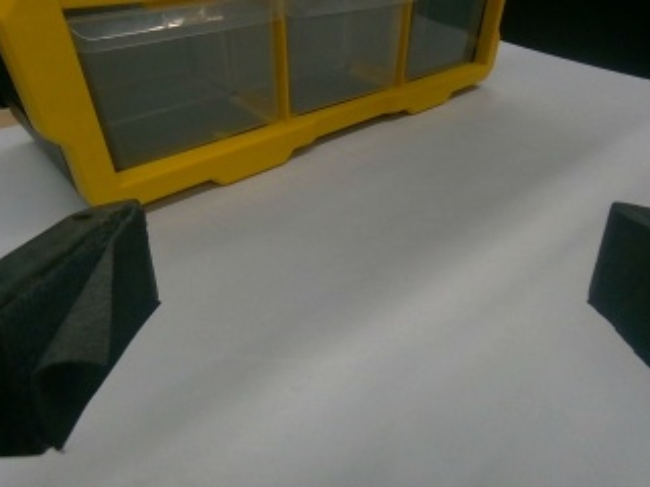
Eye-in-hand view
The distance from the camera to the surface at (151, 358) is 7.4 in.
In camera coordinates, the surface at (429, 406) has a depth of 6.7 in.
distance from the surface at (198, 193) to the surface at (151, 358) is roughly 5.0 in
The distance separating the surface at (429, 406) and the surface at (299, 224) is roughly 5.2 in.
The direct distance between the surface at (561, 293) and the surface at (59, 281) works out to 8.7 in.
The photo places the surface at (561, 293) at a depth of 8.6 in.
The z-distance from the camera to the surface at (299, 224) is 10.4 in.
The camera depth at the surface at (59, 281) is 2.7 in.
